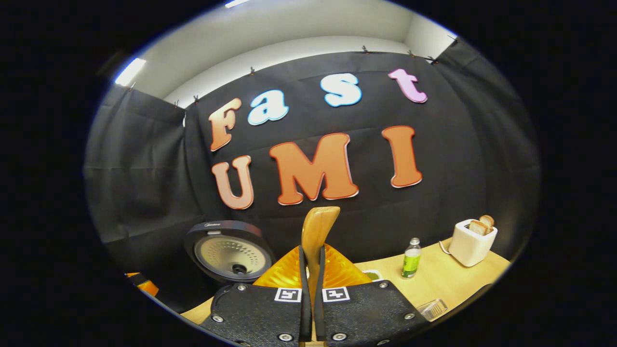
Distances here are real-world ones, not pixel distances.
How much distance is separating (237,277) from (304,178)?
1.652 feet

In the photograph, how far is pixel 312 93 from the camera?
26.18 inches

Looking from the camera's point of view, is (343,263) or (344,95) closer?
(343,263)

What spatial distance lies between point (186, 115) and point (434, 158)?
1.669m

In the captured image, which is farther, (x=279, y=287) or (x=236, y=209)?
(x=236, y=209)

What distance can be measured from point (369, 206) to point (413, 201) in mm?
218

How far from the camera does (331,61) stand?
64.2cm

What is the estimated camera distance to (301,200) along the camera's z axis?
2.209 feet

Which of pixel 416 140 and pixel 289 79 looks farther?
pixel 289 79

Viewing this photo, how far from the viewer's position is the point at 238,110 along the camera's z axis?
0.750 m

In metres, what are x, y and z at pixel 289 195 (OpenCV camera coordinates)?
(-0.092, 0.097, 0.681)

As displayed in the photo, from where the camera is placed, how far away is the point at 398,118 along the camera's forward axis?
584mm

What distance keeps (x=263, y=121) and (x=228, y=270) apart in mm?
731

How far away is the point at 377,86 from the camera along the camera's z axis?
59.3 cm

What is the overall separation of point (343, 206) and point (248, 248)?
1.484ft

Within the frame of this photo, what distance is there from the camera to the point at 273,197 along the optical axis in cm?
70.6

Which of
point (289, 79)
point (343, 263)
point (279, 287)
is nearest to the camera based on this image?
point (279, 287)

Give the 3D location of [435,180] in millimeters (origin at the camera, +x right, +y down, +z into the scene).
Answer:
(601, 17, 555)

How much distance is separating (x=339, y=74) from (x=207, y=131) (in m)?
0.886

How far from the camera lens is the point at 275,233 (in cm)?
72.2

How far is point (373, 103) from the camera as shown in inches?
23.68

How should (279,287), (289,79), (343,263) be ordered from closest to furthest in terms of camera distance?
1. (279,287)
2. (343,263)
3. (289,79)

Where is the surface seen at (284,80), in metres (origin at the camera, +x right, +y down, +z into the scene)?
(-0.147, -0.618, 0.703)
